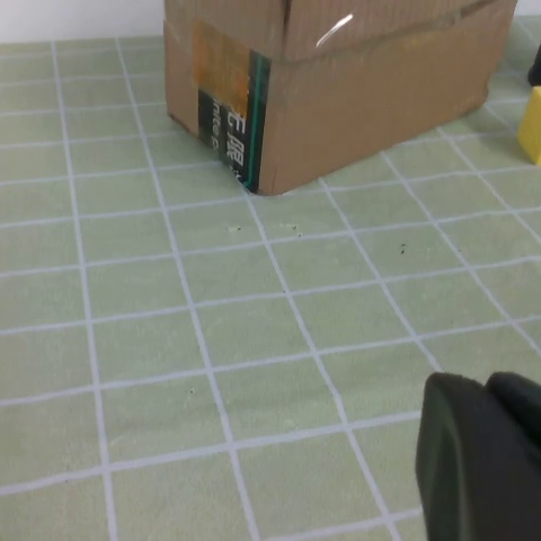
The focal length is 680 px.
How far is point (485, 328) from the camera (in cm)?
31.4
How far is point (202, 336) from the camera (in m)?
0.307
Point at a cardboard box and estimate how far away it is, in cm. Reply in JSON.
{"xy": [296, 87], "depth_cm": 34.5}
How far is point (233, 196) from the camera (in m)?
0.386
